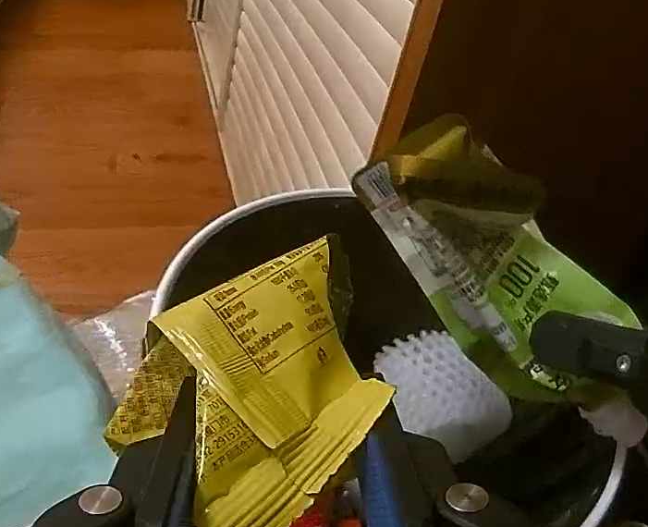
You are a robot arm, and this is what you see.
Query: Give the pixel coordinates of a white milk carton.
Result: This photo doesn't show any white milk carton.
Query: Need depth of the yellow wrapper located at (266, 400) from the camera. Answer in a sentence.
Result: Looking through the camera, the yellow wrapper located at (266, 400) is about 10.3 centimetres away.
